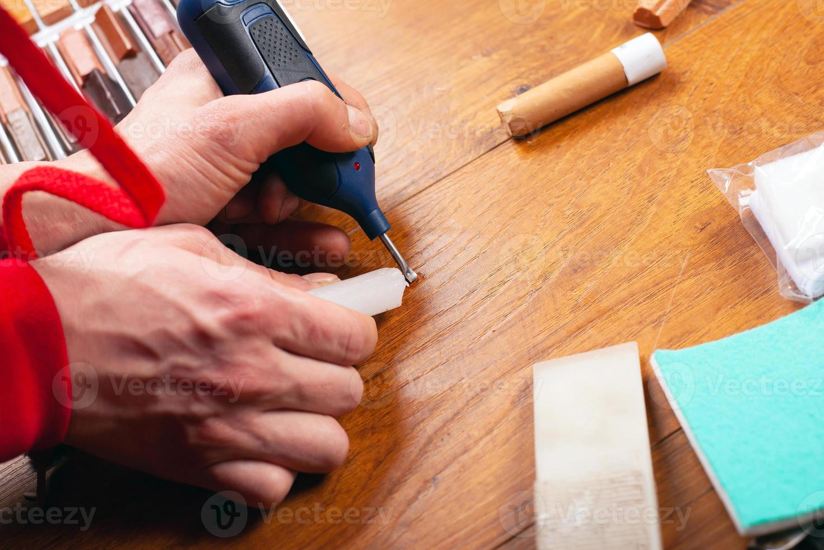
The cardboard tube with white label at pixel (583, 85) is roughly 12mm across.
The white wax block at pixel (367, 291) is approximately 12mm in width.
